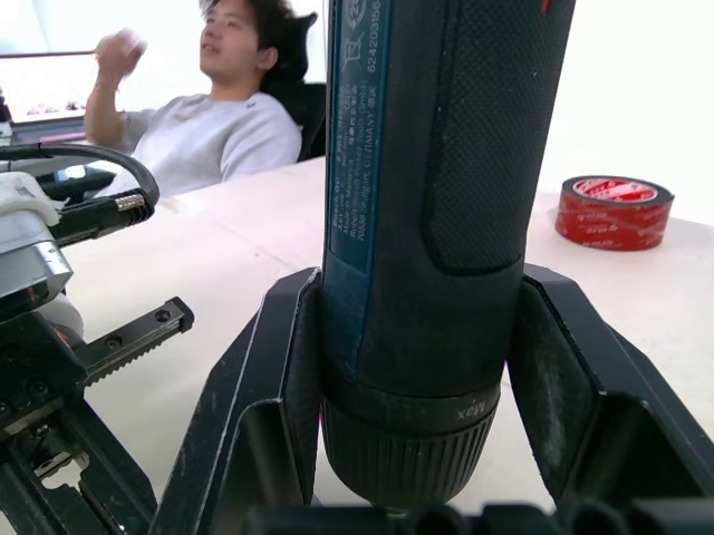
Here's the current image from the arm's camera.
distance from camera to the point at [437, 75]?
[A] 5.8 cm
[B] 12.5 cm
A
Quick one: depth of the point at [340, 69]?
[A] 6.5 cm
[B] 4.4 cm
A
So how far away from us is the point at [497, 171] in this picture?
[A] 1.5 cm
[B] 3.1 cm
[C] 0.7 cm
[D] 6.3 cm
D
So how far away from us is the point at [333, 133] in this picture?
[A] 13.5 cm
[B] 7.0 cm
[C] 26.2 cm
B
